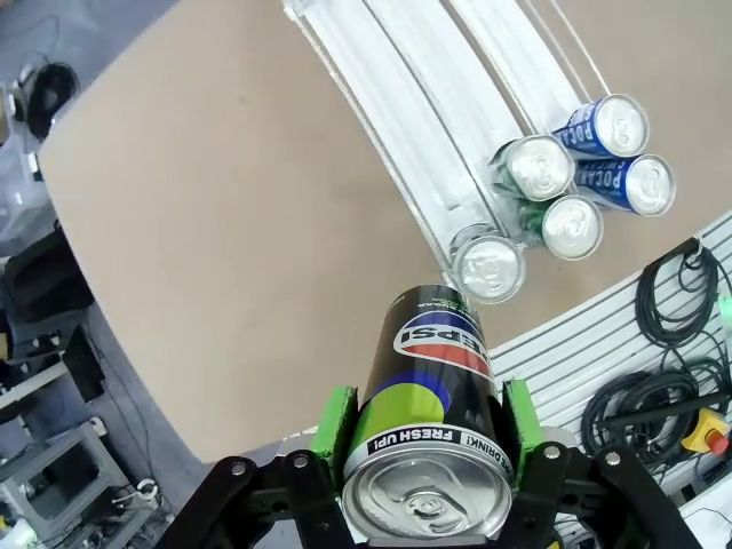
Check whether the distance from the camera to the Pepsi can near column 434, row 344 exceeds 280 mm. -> No
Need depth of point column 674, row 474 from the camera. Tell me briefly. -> Roughly 606 mm from the viewpoint.
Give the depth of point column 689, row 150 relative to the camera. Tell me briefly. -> I'd estimate 375 mm.
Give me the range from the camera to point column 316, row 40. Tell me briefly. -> Depth: 417 mm.
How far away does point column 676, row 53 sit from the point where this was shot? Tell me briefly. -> It's 347 mm away.
